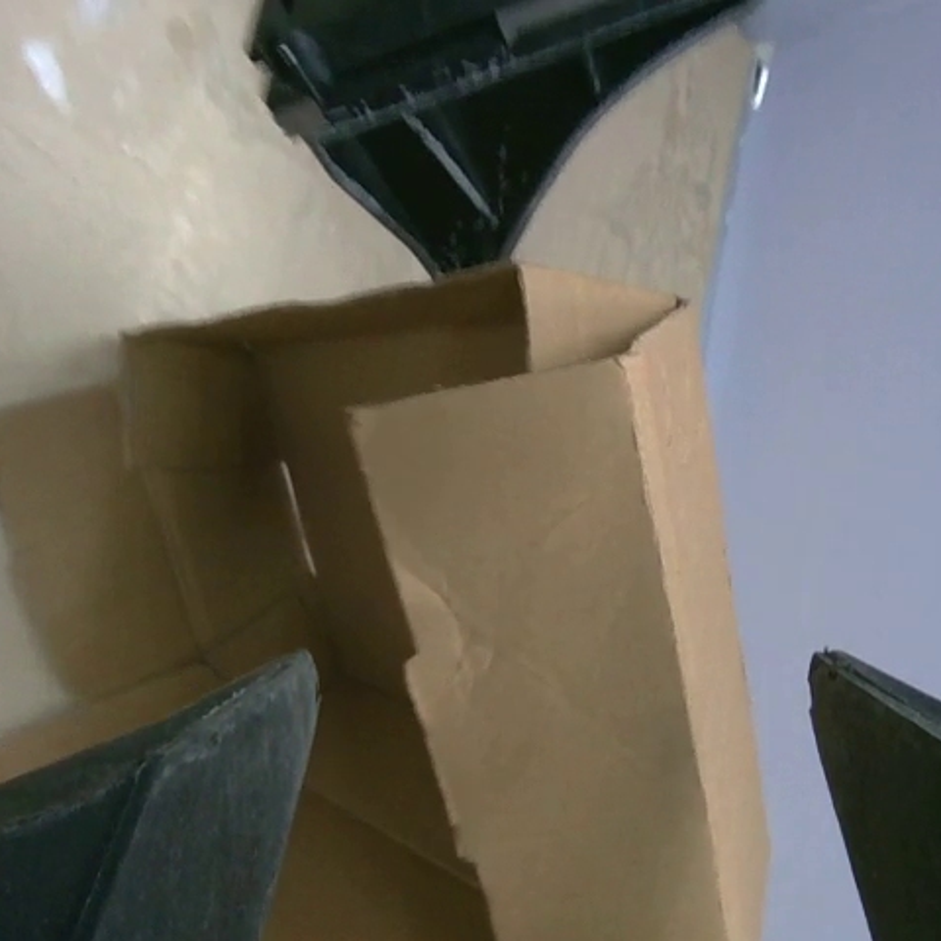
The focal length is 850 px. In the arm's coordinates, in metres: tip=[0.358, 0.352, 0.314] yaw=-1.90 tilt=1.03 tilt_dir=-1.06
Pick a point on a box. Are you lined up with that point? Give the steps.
Box: pixel (422, 485)
Spot straight below the gripper: (29, 488)
Error right in the picture ≈ 0.008 m
Error up in the picture ≈ 0.021 m
Picture right, in the arm's axes = (cos(yaw), sin(yaw)) = (cos(-1.90), sin(-1.90)) = (-0.323, -0.946)
Picture up, in the arm's axes = (-sin(yaw), cos(yaw)) = (0.946, -0.323)
Move = error right × picture right + error up × picture up = 0.008 × (-0.323, -0.946) + 0.021 × (0.946, -0.323) = (0.017, -0.014) m
Goal = tip + move = (0.358, 0.352) + (0.017, -0.014) = (0.375, 0.338) m
Distance to move = √(0.017² + (-0.014)²) = 0.022 m
Lined up (within 0.02 m)? 0.022 ≥ 0.02, so no
